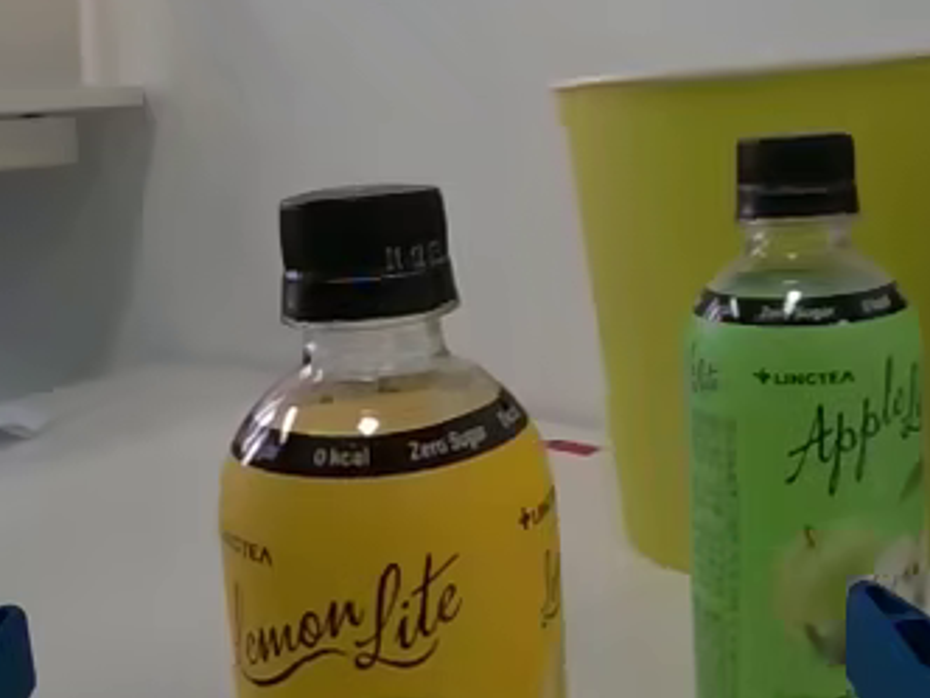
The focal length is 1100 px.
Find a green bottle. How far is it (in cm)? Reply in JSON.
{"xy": [805, 382], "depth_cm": 27.1}
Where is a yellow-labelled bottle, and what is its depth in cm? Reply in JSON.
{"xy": [393, 550], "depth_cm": 17.6}
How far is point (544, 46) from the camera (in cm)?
72.5
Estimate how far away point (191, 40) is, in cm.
98.7
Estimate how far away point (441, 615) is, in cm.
17.9
